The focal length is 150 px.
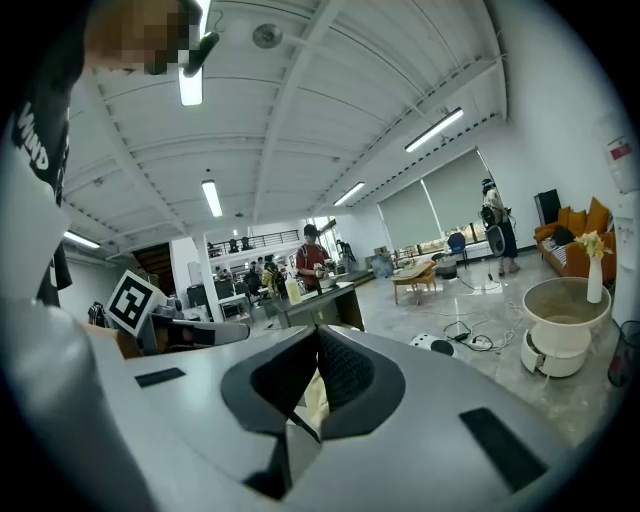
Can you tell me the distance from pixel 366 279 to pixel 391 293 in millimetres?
1723

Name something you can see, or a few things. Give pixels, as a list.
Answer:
- yellow garment [316,400]

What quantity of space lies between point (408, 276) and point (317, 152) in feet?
8.273

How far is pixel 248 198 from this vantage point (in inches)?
120.35

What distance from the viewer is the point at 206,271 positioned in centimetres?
329.6

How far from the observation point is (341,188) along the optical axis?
3476 millimetres

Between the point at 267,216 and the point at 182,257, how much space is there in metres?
2.937

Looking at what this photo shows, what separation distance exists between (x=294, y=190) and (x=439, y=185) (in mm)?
3658

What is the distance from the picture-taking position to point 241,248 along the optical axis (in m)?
4.180

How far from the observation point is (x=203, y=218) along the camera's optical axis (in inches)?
123.50

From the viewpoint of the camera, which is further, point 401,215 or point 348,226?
point 348,226

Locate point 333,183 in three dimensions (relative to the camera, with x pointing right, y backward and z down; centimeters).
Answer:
(31.5, -353.1, -176.0)

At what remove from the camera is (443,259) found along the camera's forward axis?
8.225 feet

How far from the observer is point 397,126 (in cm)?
186.6

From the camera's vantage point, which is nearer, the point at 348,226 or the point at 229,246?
the point at 229,246

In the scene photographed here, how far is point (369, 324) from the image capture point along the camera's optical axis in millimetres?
1954

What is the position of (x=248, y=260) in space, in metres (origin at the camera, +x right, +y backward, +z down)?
(-2.142, -4.229, 0.178)

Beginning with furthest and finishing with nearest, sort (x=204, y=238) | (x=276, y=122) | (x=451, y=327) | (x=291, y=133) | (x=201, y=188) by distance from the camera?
1. (x=204, y=238)
2. (x=201, y=188)
3. (x=291, y=133)
4. (x=276, y=122)
5. (x=451, y=327)
